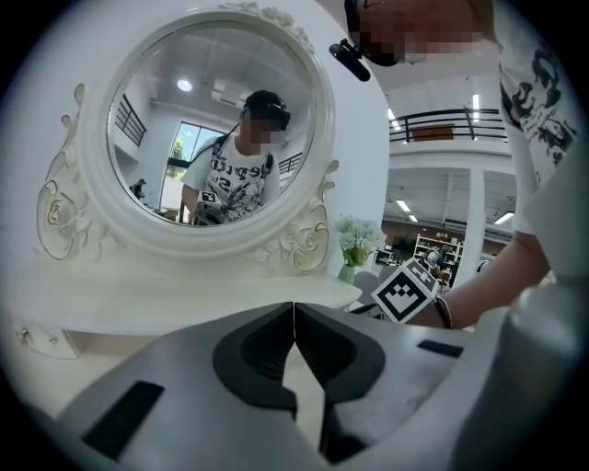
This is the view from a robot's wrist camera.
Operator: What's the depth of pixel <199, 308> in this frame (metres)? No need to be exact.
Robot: 0.16
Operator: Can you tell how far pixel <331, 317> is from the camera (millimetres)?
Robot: 78
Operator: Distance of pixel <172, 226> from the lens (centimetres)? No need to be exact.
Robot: 18
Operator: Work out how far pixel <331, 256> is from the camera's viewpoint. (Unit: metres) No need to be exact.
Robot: 0.43
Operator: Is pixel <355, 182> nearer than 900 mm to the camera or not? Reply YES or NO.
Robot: YES
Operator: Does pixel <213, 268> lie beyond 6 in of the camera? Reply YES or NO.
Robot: YES
